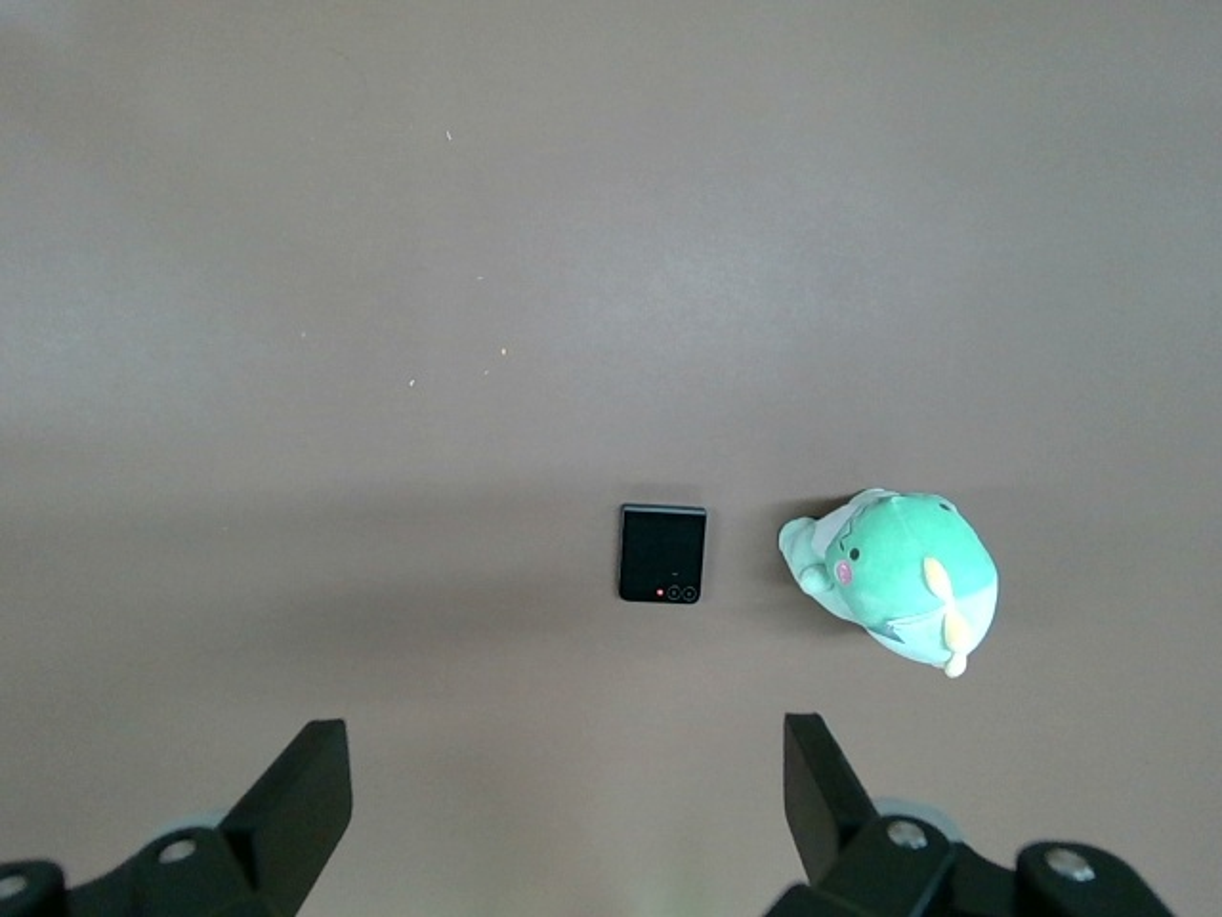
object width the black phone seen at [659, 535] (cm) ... 7
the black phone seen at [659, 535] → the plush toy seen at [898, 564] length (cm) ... 22
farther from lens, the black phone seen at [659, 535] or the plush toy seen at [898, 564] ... black phone
